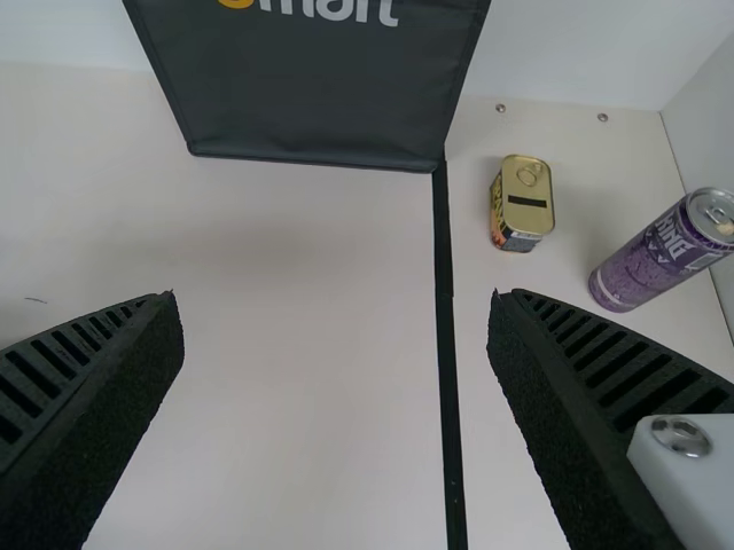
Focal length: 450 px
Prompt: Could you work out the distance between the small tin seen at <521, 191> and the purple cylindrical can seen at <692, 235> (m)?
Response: 0.169 m.

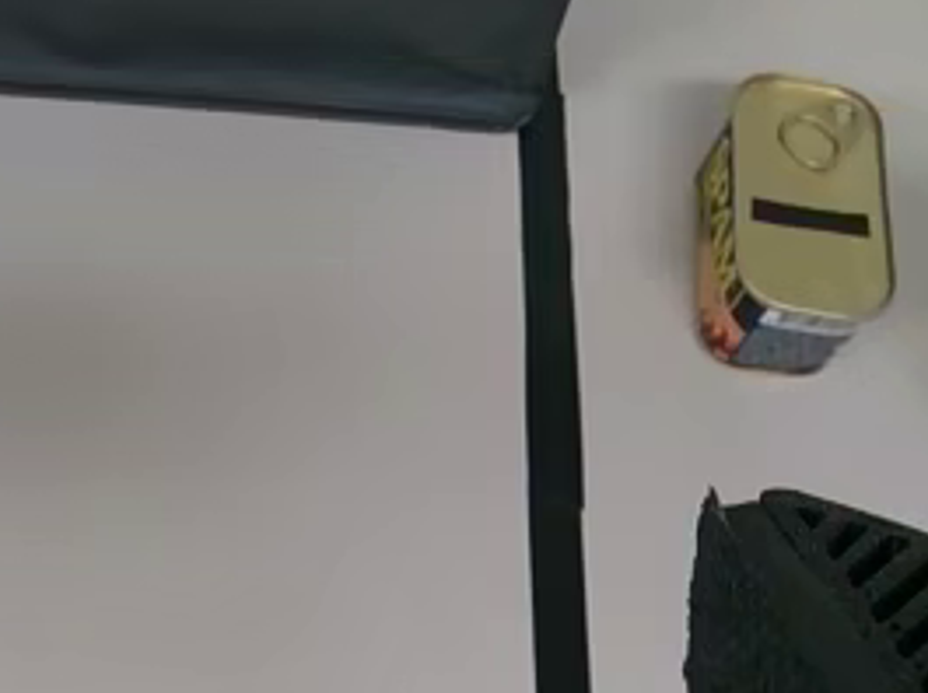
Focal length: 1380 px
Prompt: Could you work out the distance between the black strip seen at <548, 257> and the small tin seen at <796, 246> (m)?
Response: 0.091 m.

